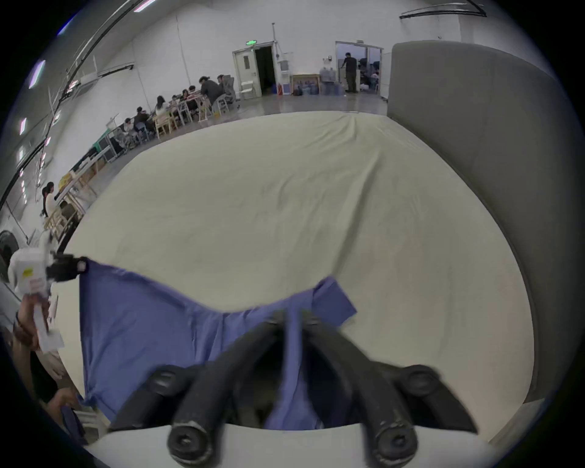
Is pixel x=391, y=356 at less than 4 inches from the camera?
A: Yes B: No
B
Is pixel x=359, y=109 at less than 50 inches from the camera?
A: No B: Yes
A
Is pixel x=375, y=131 at less than 50 inches from the camera?
A: Yes B: No
A
Is pixel x=245, y=322 at less than 10 inches from the camera?
A: Yes B: No
A
